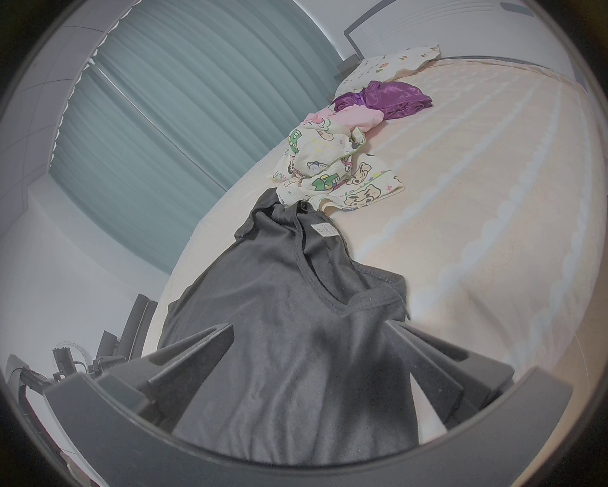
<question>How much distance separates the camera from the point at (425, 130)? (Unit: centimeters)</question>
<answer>Around 20.5 centimeters.</answer>
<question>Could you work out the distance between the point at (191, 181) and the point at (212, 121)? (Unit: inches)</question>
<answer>Around 24.4 inches.</answer>
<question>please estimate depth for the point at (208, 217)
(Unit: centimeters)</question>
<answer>Around 106.4 centimeters.</answer>
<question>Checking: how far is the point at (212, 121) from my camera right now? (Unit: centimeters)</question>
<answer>Around 113.3 centimeters.</answer>
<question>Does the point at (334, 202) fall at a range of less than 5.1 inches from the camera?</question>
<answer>No.</answer>
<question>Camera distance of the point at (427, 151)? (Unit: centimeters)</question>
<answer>Around 18.0 centimeters.</answer>
